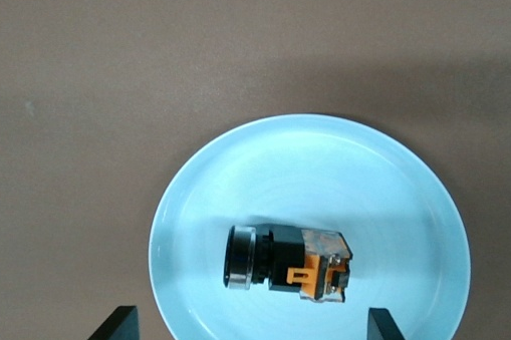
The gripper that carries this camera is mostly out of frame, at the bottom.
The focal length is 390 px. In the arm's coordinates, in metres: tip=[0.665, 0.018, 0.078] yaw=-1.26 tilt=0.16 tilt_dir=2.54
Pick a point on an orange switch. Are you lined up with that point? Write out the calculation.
Orange switch: pixel (290, 263)
Going straight down, the gripper lands at: (268, 282)
Gap right in the image ≈ 0.012 m
Gap up in the image ≈ 0.012 m
Image right, in the arm's axes = (cos(yaw), sin(yaw)) = (cos(-1.26), sin(-1.26)) = (0.306, -0.952)
Image up, in the arm's axes = (-sin(yaw), cos(yaw)) = (0.952, 0.306)
Move = gap right × image right + gap up × image up = 0.012 × (0.306, -0.952) + 0.012 × (0.952, 0.306) = (0.015, -0.008) m
New position = tip + move = (0.665, 0.018) + (0.015, -0.008) = (0.680, 0.010) m
Distance to move = √(0.015² + (-0.008)²) = 0.017 m
Lined up (within 0.02 m)? 0.017 < 0.02, so yes
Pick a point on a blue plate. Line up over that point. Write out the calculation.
Blue plate: pixel (396, 189)
Going straight down, the gripper lands at: (268, 282)
Gap right in the image ≈ 0.068 m
Gap up in the image ≈ 0.046 m
Image right, in the arm's axes = (cos(yaw), sin(yaw)) = (cos(-1.26), sin(-1.26)) = (0.306, -0.952)
Image up, in the arm's axes = (-sin(yaw), cos(yaw)) = (0.952, 0.306)
Move = gap right × image right + gap up × image up = 0.068 × (0.306, -0.952) + 0.046 × (0.952, 0.306) = (0.065, -0.051) m
New position = tip + move = (0.665, 0.018) + (0.065, -0.051) = (0.730, -0.033) m
Distance to move = √(0.065² + (-0.051)²) = 0.083 m
Lined up to begin with (within 0.02 m)? 0.083 ≥ 0.02, so no
